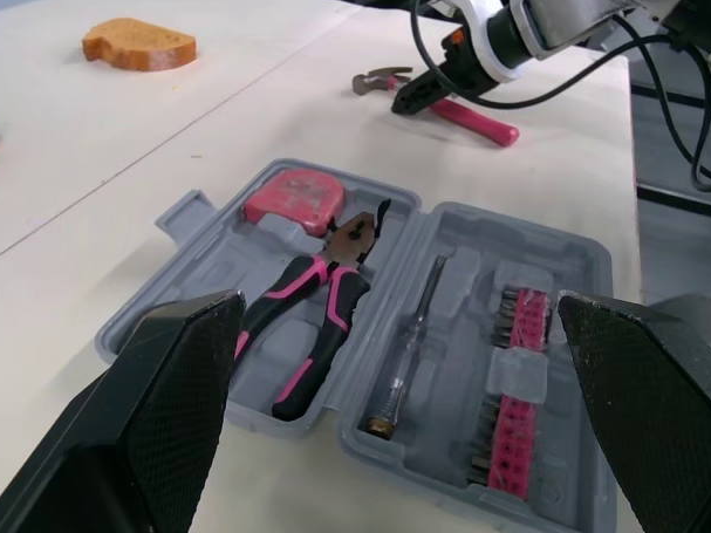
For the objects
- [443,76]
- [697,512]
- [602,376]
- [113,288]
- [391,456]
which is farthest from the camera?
[443,76]

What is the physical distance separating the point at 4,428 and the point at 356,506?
16.2 cm

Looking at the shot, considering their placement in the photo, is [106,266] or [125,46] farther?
[125,46]

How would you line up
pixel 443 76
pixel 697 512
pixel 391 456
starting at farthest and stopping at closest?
1. pixel 443 76
2. pixel 391 456
3. pixel 697 512

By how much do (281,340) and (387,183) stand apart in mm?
173

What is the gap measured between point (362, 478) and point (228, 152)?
0.288 meters

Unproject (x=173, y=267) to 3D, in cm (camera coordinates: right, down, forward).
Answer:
(-10.4, 0.0, 26.8)

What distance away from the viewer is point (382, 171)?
37.8cm

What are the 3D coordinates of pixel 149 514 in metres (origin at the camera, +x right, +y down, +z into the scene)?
(-0.028, 0.033, 0.062)

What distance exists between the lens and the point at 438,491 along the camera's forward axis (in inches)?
7.14

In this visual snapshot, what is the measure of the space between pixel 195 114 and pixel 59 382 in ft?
0.954

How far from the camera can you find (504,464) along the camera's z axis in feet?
0.637

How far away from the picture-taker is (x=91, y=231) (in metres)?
0.309

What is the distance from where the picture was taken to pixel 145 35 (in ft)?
1.649

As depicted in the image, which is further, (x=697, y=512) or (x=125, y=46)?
(x=125, y=46)

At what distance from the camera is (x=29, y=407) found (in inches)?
8.49

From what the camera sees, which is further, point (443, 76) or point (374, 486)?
point (443, 76)

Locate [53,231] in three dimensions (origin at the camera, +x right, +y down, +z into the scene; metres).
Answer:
(-0.200, -0.023, 0.308)

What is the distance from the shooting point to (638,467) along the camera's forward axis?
7.2cm

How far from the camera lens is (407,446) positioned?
20.5 cm

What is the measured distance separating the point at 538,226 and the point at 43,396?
0.978 feet

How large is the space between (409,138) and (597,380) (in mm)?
361

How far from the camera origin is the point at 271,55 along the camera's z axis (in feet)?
1.816
